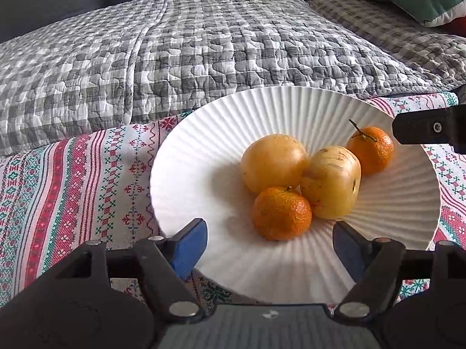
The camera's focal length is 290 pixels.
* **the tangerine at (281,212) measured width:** 3.8 cm
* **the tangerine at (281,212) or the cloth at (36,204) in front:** the tangerine
